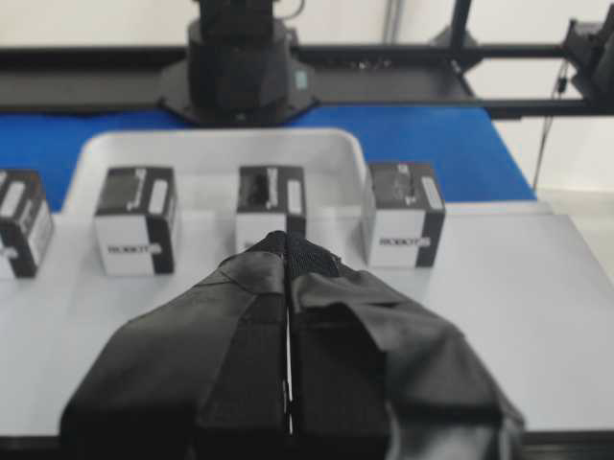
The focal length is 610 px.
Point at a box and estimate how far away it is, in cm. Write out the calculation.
Pixel: (404, 208)
Opposite edges: (403, 163), (403, 266)
Size in pixels = 266 - 163 = 103 px
Actual size ~ 7.5 cm
Depth = focal length * actual size / size in pixels = 610 * 7.5 / 103 = 44.4 cm
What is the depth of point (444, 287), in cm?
42.7
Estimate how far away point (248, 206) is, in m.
0.406
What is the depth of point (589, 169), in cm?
195.0
